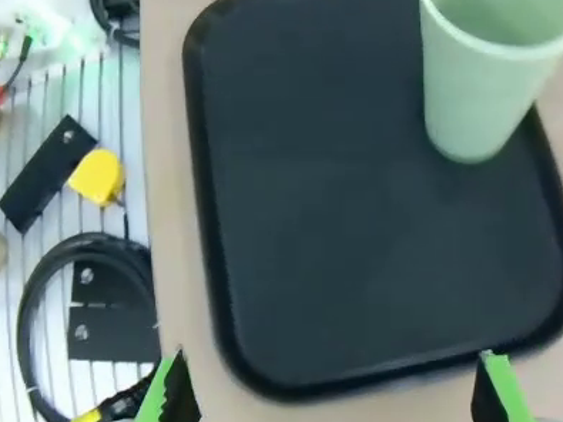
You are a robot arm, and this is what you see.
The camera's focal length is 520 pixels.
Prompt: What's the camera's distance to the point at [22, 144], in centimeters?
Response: 63.6 centimeters, roughly.

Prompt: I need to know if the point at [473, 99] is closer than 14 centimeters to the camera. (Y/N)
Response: N

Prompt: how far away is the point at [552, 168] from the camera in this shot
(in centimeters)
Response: Estimated at 33.3 centimeters.

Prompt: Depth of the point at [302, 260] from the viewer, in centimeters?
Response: Roughly 36.1 centimeters from the viewpoint.

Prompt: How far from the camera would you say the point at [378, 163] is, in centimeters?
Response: I'd say 36.8 centimeters.

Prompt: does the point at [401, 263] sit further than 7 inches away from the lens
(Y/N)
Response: Y

